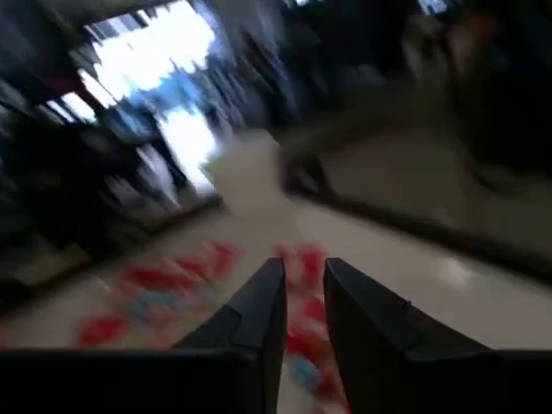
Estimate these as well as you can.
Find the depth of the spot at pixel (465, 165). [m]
2.353 metres, roughly.
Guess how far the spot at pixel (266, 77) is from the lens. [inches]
Somewhere near 162.5 inches.
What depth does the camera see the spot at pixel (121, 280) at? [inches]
Its depth is about 23.8 inches.
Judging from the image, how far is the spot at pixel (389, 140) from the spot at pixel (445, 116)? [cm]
I'd say 49.8 centimetres.
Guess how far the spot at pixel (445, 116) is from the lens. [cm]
269.4 centimetres or so.
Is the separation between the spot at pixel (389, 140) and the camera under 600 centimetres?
yes
